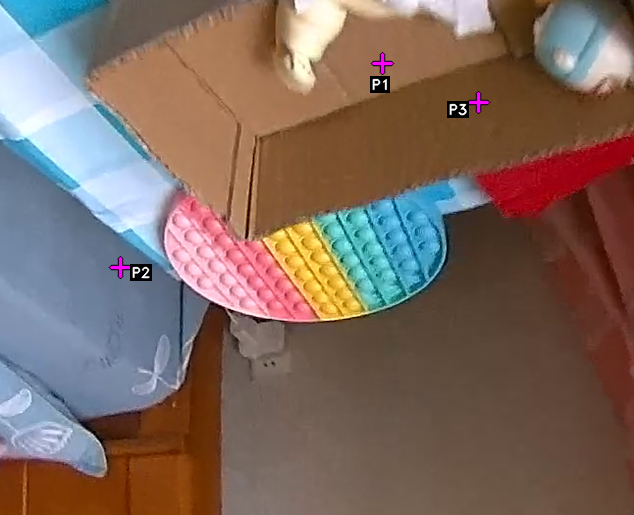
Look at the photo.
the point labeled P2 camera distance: 105.2 cm
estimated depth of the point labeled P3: 35.2 cm
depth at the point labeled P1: 36.8 cm
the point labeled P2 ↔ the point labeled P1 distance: 76.6 cm
